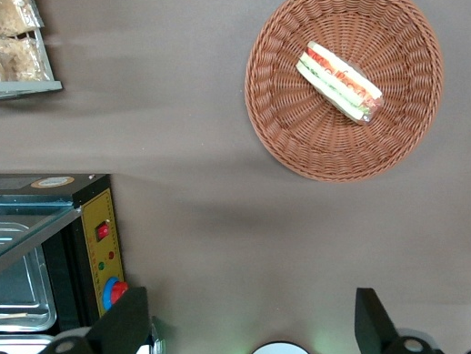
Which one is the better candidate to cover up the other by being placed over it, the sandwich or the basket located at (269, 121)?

the basket

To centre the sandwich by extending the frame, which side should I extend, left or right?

right

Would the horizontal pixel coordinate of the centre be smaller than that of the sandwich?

yes

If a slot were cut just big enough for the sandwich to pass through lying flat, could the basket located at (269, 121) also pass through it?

no

